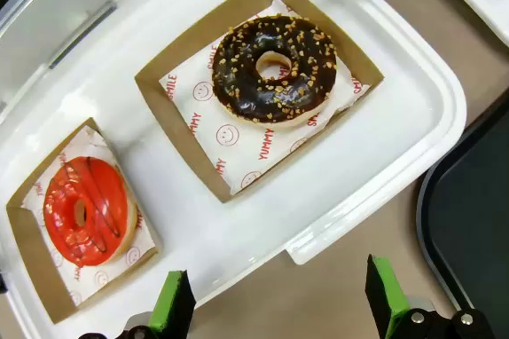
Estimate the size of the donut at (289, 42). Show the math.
Actual size ~ 8.8 cm
Edges: (213, 70), (335, 70)
Apparent size = 335 - 213 = 122 px
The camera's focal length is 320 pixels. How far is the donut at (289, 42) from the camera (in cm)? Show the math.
Distance from the camera = focal length * actual size / apparent size = 320 * 8.8 / 122 = 23.1 cm
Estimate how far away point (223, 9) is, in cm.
23.6
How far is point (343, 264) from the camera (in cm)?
22.6
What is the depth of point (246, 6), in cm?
24.4
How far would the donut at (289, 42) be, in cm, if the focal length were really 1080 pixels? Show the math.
Distance from the camera = focal length * actual size / apparent size = 1080 * 8.8 / 122 = 77.9 cm
